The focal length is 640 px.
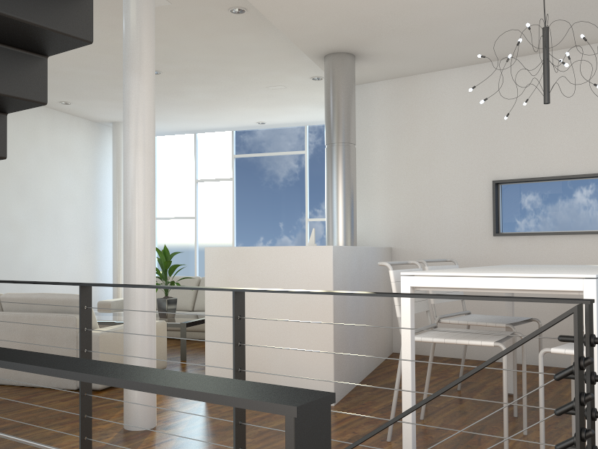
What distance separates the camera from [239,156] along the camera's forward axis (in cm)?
839

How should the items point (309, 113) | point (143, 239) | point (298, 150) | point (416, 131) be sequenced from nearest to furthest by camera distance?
point (143, 239)
point (416, 131)
point (309, 113)
point (298, 150)

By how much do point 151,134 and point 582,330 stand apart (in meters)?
2.26

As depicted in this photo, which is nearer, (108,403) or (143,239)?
(143,239)

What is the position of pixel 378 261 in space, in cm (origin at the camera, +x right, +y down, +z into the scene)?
(57, 26, 458)

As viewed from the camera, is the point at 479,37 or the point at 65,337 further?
the point at 479,37

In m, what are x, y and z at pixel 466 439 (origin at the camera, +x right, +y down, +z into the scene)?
(0.72, 0.92, 2.74)

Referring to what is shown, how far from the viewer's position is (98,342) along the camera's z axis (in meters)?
3.74

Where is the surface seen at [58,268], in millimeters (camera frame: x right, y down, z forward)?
(-2671, 489, 7092)

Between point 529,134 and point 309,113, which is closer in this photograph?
point 529,134

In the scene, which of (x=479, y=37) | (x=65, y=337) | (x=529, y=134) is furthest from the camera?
(x=529, y=134)

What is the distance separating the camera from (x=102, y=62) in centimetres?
537

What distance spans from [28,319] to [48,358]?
141 inches

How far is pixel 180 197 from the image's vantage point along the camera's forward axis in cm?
867

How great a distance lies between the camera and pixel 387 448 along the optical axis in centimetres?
262

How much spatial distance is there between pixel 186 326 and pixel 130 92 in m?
2.35

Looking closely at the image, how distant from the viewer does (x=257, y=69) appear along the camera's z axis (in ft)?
18.4

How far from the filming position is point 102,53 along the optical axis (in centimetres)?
514

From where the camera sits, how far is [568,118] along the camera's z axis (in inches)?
174

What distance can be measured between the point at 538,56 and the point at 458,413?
269 centimetres

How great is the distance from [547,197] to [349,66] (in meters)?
1.69

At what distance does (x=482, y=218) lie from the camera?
4.74 metres

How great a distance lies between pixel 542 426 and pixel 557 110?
2.75m
